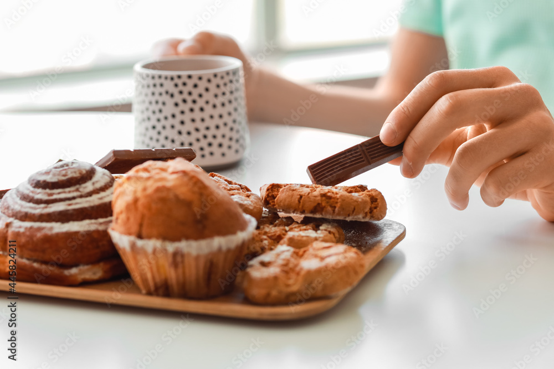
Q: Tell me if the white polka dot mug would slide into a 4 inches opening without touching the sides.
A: Yes.
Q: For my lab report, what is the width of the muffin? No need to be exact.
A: 3 inches.
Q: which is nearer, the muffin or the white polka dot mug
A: The muffin.
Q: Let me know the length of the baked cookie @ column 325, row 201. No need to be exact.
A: 3 inches.
